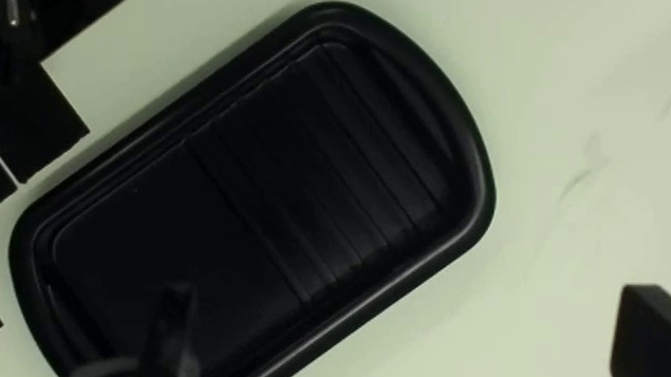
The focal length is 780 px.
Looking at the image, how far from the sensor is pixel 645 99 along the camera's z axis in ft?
1.535

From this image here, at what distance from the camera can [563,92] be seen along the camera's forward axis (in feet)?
1.521

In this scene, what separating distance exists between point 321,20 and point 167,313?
31.2 centimetres

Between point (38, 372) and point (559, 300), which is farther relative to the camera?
point (559, 300)

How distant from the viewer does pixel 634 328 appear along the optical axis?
158 mm

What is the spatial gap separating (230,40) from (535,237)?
0.208 meters

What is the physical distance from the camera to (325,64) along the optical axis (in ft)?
1.451

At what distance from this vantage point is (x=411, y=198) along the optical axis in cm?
44.7

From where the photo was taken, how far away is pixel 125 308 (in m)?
0.432

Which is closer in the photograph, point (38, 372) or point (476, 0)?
point (38, 372)

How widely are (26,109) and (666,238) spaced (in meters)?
0.374

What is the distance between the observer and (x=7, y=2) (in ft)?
1.370

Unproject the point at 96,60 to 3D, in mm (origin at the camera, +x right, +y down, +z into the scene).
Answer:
(-138, -74, 439)

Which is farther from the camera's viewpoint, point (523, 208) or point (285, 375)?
point (523, 208)

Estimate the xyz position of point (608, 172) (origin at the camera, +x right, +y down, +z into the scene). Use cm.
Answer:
(15.4, -0.9, 46.4)

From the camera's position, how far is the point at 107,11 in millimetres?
463

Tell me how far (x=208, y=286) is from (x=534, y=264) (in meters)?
0.187

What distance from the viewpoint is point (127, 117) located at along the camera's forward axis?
1.439 ft

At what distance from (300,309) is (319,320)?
0.051 ft

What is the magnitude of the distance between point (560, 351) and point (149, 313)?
0.236 meters

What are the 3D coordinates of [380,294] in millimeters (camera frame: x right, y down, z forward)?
(24, 58, 427)
